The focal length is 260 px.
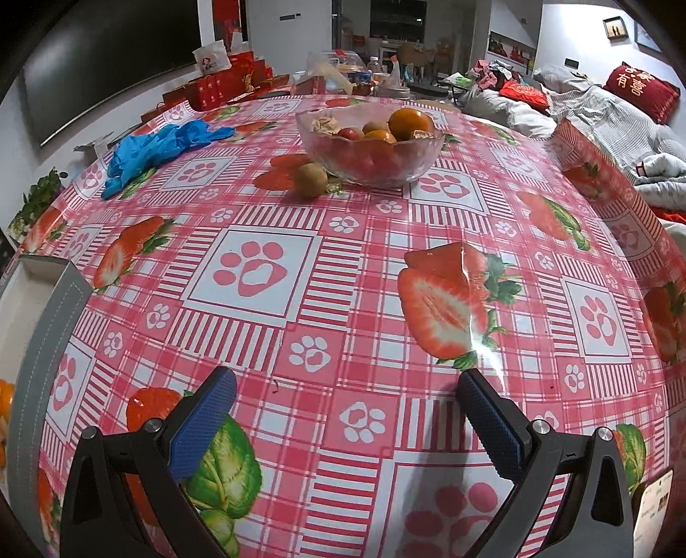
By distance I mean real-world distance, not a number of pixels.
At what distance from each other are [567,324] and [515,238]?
0.260 feet

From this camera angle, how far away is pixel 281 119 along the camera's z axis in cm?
33.3

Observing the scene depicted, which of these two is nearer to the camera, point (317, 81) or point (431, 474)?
point (431, 474)

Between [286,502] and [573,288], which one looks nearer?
[286,502]

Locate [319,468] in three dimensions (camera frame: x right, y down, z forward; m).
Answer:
(-0.011, 0.071, 0.090)

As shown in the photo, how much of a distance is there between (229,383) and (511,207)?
0.831ft

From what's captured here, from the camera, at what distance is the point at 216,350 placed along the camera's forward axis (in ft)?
0.40

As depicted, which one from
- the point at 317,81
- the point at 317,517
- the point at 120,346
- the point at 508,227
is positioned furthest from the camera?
the point at 317,81

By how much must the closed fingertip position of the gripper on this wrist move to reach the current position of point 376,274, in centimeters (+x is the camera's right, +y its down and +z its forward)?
(1.8, -4.6, 1.9)

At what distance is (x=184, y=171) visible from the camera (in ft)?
0.79

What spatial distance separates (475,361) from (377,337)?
0.169ft

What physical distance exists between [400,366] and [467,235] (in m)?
0.11

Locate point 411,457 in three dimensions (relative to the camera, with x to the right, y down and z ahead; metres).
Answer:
(0.027, 0.068, 0.092)

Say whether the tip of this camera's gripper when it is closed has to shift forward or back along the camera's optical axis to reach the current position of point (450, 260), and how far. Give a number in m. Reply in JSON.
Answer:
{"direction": "forward", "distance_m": 0.027}

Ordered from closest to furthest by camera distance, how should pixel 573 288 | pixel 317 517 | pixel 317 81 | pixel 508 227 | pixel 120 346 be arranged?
pixel 317 517, pixel 120 346, pixel 573 288, pixel 508 227, pixel 317 81

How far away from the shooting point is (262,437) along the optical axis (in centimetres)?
9.7

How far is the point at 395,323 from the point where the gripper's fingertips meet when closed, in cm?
3.2

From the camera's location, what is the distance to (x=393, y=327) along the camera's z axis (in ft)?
0.42

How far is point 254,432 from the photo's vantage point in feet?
0.32

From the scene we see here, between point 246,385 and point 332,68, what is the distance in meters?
0.72

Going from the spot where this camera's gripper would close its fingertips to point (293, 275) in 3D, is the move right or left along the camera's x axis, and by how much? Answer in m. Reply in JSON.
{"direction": "left", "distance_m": 0.030}

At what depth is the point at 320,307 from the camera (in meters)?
0.14

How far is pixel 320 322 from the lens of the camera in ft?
0.43

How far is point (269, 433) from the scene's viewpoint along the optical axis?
98 millimetres

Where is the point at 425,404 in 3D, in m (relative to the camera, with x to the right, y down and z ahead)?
(0.035, 0.049, 0.106)

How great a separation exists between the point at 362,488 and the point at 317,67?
80.7 centimetres

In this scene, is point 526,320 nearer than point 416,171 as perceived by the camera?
Yes
